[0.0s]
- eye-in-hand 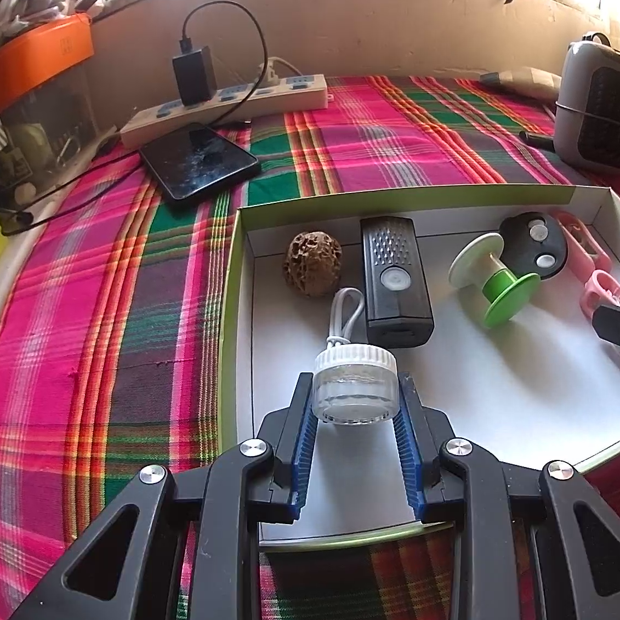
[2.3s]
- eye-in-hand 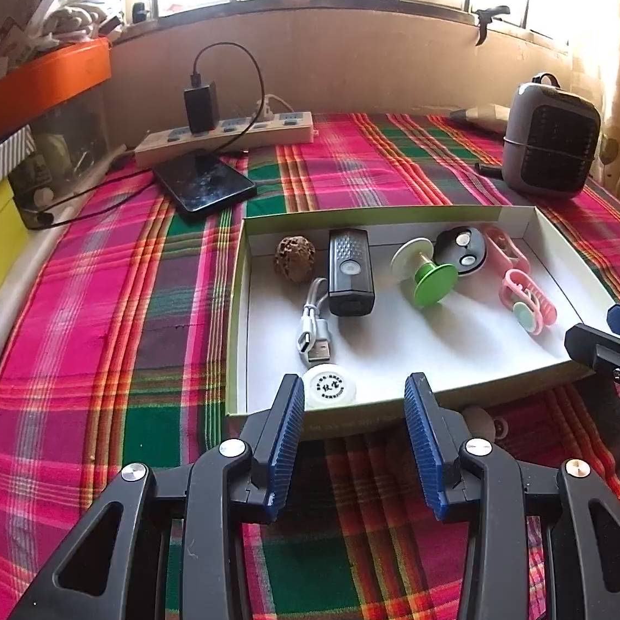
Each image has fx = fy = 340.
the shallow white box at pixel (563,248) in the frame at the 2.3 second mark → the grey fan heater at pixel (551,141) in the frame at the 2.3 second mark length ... 15.7 cm
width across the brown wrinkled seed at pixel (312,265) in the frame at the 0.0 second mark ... 2.6 cm
